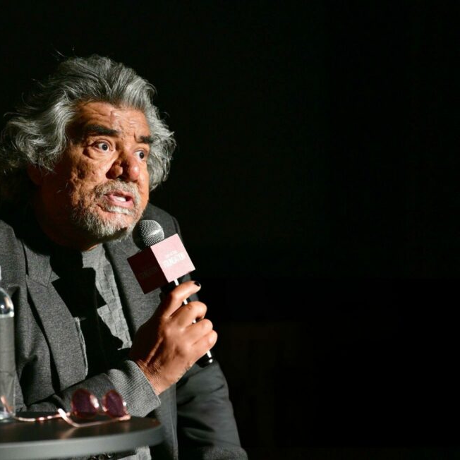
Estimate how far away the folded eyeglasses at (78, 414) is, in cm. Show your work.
Opposite edges: (11, 419), (123, 401)
Real size ≈ 16.0 cm
Size in pixels = √((123 − 11)² + (419 − 401)²) = 113 px
Focal length ≈ 3990 px
Distance from the camera = focal length × real size ÷ size in pixels = 3990 × 16.0 ÷ 113 = 565.0 cm
